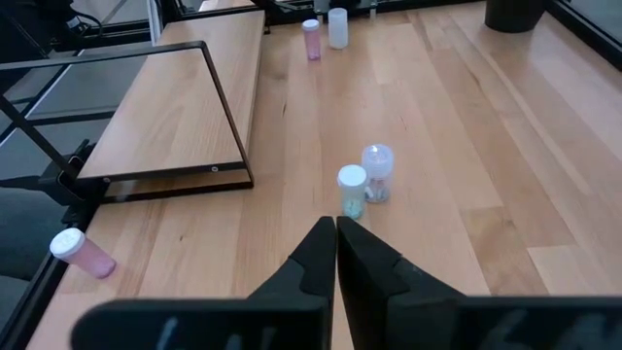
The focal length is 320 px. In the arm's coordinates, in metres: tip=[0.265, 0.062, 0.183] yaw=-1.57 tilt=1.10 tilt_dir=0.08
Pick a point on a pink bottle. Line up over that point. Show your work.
Pink bottle: pixel (74, 248)
Going straight down, the gripper lands: below the image
Gap right in the image ≈ -0.249 m
Gap up in the image ≈ 0.079 m
Image right, in the arm's axes = (cos(yaw), sin(yaw)) = (cos(-1.57), sin(-1.57)) = (0.001, -1.000)
Image up, in the arm's axes = (-sin(yaw), cos(yaw)) = (1.000, 0.001)
Move = gap right · image right + gap up · image up = -0.249 · (0.001, -1.000) + 0.079 · (1.000, 0.001) = (0.079, 0.249) m
New position = tip + move = (0.265, 0.062) + (0.079, 0.249) = (0.344, 0.311) m
Distance to move = √(0.079² + 0.249²) = 0.261 m
Lined up already (within 0.02 m)? 0.261 ≥ 0.02, so no
